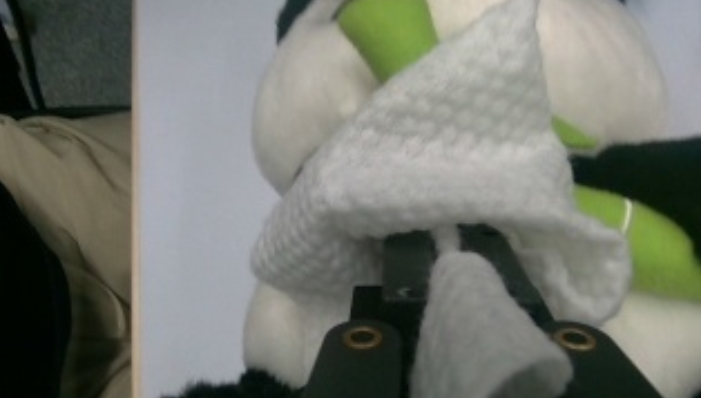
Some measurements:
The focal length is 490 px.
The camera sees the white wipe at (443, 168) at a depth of 87mm.
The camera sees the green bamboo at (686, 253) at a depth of 85mm.
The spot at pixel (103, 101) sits 1062mm from the camera.
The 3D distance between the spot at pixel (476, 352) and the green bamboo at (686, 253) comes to 53mm.
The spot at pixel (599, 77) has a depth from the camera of 134mm.
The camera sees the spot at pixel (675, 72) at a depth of 275mm.
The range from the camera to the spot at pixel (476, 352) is 61mm.
